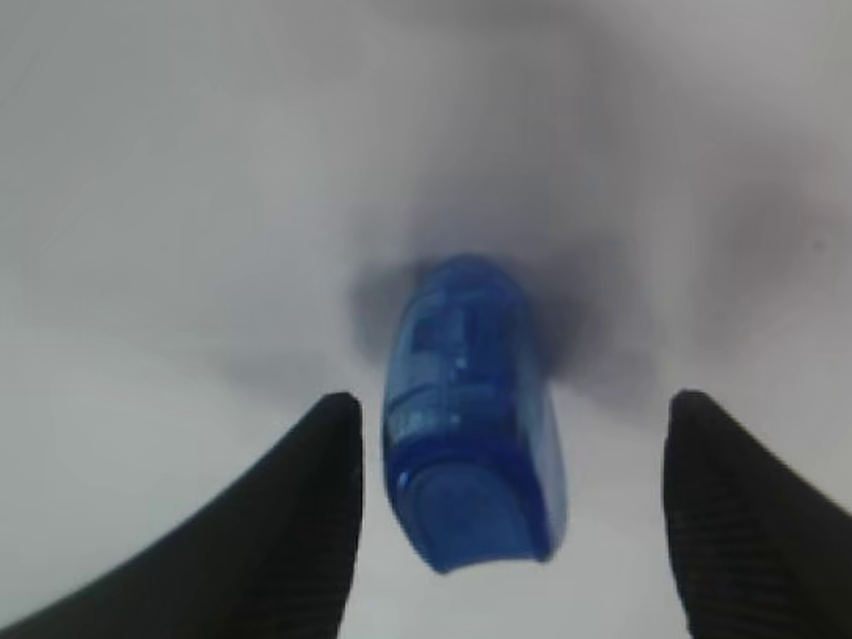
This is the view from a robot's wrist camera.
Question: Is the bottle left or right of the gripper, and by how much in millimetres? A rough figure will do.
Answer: left 5mm

